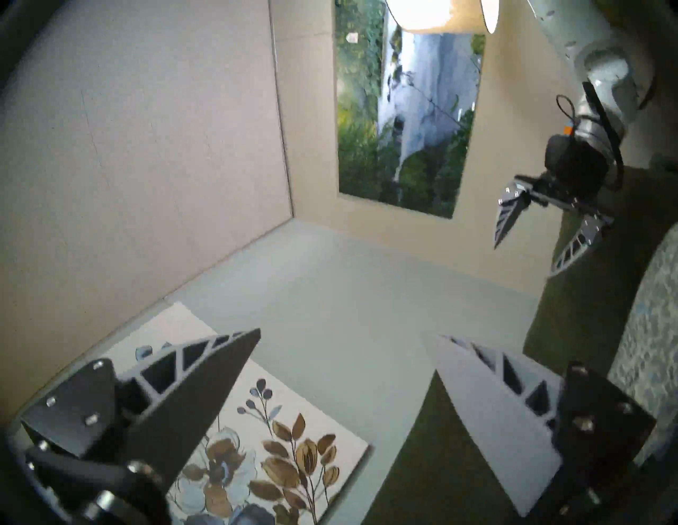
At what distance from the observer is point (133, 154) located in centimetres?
110.5

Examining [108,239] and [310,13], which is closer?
[108,239]

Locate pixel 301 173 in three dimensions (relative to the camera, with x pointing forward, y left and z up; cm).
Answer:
(197.2, 28.5, 70.2)

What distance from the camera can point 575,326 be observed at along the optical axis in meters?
0.417

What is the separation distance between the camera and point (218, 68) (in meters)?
1.292

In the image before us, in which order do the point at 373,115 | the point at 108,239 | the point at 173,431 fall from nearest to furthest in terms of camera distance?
1. the point at 173,431
2. the point at 108,239
3. the point at 373,115

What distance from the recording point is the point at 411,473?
510 mm

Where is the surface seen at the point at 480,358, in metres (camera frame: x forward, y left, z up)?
(0.081, -0.047, -0.032)

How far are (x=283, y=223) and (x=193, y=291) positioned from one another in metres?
0.954

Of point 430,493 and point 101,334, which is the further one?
point 101,334

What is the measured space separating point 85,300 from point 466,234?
7.008 ft

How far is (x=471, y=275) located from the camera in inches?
63.89

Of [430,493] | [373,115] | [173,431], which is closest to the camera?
[173,431]

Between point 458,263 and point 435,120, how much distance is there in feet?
2.886

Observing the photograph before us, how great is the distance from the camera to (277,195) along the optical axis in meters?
2.038

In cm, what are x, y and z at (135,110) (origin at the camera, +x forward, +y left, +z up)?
(102.9, 98.0, 73.9)

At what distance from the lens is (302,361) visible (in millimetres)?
1127

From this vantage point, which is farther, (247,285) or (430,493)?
(247,285)

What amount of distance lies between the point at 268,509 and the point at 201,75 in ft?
6.433

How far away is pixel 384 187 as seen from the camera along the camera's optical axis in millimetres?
1644

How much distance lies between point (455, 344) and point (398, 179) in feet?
5.300

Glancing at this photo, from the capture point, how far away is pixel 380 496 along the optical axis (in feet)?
1.652

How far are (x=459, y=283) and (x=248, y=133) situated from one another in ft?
5.488
